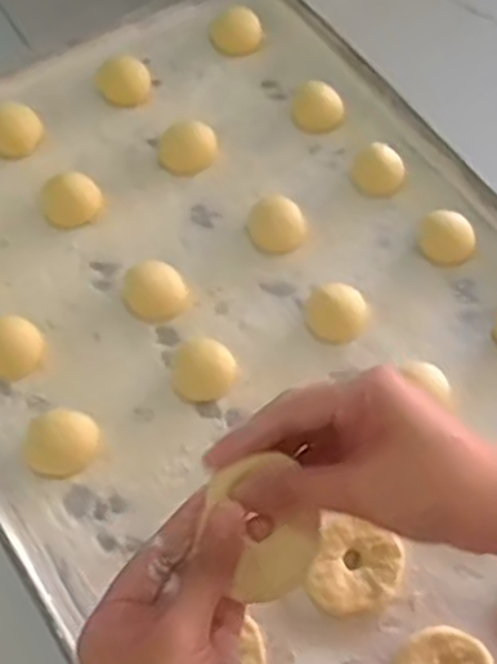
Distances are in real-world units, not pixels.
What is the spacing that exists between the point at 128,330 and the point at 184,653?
29.6 cm

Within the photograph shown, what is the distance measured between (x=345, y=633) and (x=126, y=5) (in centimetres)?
179.2

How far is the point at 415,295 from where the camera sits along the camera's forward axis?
59.7 centimetres

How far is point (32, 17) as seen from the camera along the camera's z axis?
1.962 metres

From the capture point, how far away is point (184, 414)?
0.560 meters

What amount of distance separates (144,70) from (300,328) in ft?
0.859

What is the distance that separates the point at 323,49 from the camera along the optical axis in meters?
0.706

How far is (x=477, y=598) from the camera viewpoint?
48.4 centimetres

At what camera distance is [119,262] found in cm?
62.2

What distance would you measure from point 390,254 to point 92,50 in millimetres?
306

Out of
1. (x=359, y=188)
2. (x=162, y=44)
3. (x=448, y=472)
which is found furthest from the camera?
(x=162, y=44)

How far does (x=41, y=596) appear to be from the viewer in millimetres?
498

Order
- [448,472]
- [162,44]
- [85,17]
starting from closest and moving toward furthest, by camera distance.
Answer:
[448,472]
[162,44]
[85,17]

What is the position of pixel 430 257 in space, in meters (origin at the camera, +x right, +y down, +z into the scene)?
(0.134, -0.054, 0.607)

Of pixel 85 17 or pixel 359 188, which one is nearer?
pixel 359 188

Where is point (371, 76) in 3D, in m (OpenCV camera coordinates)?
(0.102, -0.207, 0.687)

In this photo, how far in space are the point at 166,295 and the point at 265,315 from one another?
2.71 inches

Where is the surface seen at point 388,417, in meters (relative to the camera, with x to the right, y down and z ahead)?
(0.058, 0.035, 0.344)

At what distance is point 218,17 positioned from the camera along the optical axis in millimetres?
727

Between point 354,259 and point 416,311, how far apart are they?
0.060m

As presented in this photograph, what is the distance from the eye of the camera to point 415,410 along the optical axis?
13.57 inches

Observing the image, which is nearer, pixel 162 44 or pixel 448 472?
pixel 448 472
